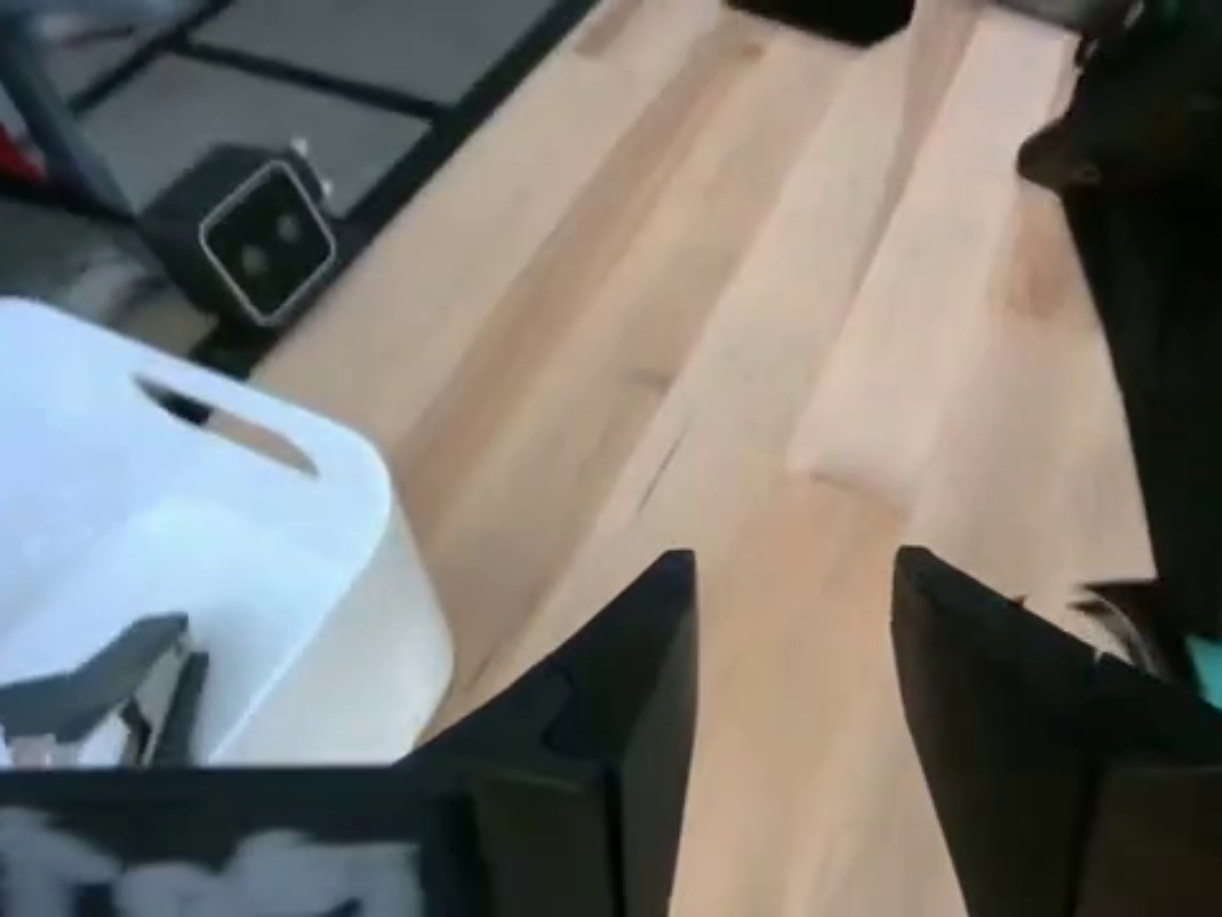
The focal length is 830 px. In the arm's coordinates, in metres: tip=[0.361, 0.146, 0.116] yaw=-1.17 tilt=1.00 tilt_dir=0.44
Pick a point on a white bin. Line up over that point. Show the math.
White bin: pixel (108, 518)
Where the gripper would land: (804, 827)
Gap right in the image ≈ -0.201 m
Gap up in the image ≈ 0.080 m
Image right, in the arm's axes = (cos(yaw), sin(yaw)) = (cos(-1.17), sin(-1.17)) = (0.390, -0.921)
Image up, in the arm's axes = (-sin(yaw), cos(yaw)) = (0.921, 0.390)
Move = gap right · image right + gap up · image up = -0.201 · (0.390, -0.921) + 0.080 · (0.921, 0.390) = (-0.005, 0.216) m
Target = tip + move = (0.361, 0.146) + (-0.005, 0.216) = (0.356, 0.362) m
Length of the move = √((-0.005)² + 0.216²) = 0.216 m
Lined up before the move (within 0.02 m)? 0.216 ≥ 0.02, so no
